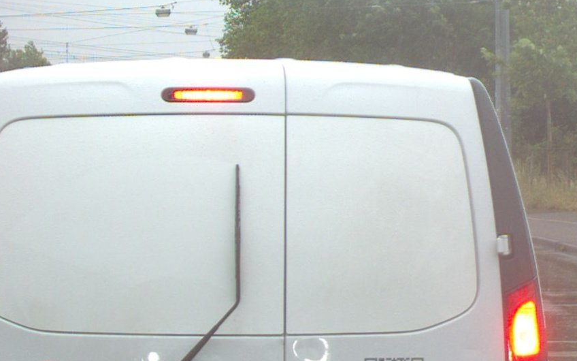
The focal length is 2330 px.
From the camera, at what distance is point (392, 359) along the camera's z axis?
5.78m

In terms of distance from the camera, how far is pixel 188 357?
578 centimetres

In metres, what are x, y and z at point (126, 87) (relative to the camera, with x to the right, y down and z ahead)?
(-0.41, -0.23, 5.88)

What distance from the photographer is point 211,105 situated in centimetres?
584

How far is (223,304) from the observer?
578cm

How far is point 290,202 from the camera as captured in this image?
580cm

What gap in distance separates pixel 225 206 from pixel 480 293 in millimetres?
670

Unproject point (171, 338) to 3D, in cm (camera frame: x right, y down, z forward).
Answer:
(-29, 39, 578)

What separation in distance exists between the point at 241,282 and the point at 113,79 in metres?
0.61

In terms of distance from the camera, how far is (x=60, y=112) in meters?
5.86

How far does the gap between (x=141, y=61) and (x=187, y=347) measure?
71 centimetres

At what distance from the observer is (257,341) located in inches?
227

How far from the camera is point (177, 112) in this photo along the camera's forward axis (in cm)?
583

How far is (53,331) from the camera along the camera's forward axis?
579cm

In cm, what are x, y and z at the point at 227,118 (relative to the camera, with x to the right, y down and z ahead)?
(-16, -17, 629)

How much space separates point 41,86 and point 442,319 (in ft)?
3.82
